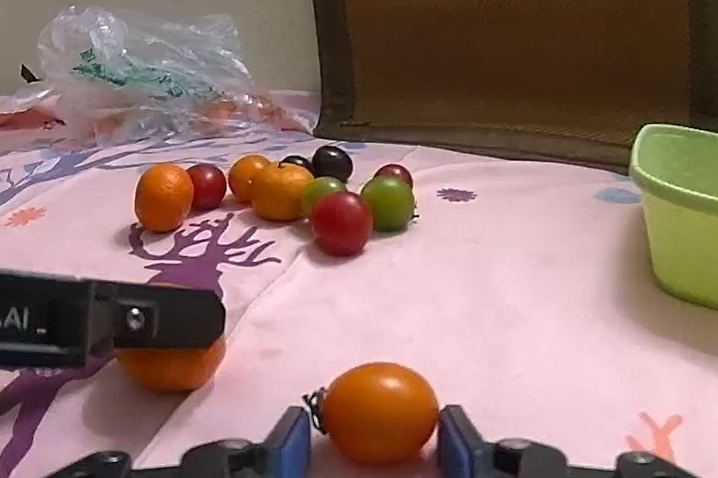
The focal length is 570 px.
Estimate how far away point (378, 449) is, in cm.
13.7
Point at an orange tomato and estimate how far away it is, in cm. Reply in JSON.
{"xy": [381, 412], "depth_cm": 13.4}
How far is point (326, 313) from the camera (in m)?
0.23
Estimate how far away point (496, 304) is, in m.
0.23
